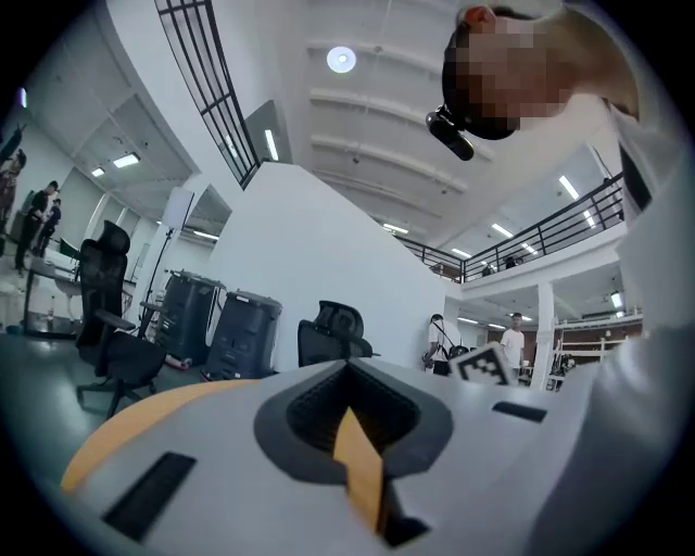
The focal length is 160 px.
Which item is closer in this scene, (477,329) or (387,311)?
(387,311)

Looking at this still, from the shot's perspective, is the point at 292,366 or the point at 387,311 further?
the point at 387,311

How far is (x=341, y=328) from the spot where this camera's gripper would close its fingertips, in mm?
808

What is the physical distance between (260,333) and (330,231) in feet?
6.49

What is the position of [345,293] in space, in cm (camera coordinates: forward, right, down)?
(258.7, -3.0, 25.9)

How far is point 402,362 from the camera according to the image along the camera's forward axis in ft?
8.19

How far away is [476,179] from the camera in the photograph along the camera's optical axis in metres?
4.82

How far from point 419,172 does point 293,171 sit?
15.514 ft

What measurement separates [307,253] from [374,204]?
6323mm

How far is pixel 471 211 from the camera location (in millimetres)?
5713

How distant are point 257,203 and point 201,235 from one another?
3.27 meters

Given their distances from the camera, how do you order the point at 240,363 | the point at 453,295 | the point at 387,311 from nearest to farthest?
1. the point at 240,363
2. the point at 387,311
3. the point at 453,295

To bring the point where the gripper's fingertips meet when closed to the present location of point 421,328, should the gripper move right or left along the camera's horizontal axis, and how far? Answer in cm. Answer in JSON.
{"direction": "right", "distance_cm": 130.9}

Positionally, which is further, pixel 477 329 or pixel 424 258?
pixel 477 329

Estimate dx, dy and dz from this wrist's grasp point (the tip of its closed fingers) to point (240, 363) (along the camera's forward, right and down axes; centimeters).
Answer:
(128.3, -110.3, 82.5)

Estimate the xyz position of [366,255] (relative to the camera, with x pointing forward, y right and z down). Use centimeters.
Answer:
(281.7, 32.5, -37.8)

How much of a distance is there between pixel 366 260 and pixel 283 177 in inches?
95.85

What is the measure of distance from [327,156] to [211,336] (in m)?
6.87

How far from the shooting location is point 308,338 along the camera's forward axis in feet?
3.28

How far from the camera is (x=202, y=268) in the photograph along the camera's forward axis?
4394mm

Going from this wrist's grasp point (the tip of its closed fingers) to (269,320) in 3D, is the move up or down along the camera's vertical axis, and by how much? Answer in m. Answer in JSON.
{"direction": "down", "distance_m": 0.422}

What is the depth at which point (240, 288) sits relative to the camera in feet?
7.60

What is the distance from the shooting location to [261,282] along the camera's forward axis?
2395 mm

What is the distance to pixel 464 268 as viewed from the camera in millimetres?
5339

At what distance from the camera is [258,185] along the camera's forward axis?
2.85m

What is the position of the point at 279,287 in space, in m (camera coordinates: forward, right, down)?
(2.428, -1.053, 0.151)

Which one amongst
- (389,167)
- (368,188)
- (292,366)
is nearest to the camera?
(292,366)
